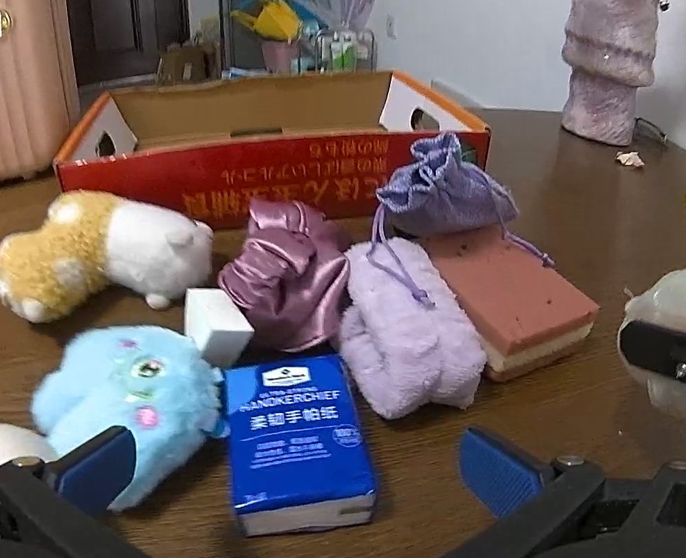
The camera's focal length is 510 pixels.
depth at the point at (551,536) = 7 cm
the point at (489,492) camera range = 12 cm
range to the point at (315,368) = 22 cm
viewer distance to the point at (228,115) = 54 cm
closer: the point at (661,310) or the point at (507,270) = the point at (661,310)
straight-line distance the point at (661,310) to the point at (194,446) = 20 cm
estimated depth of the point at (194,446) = 19 cm
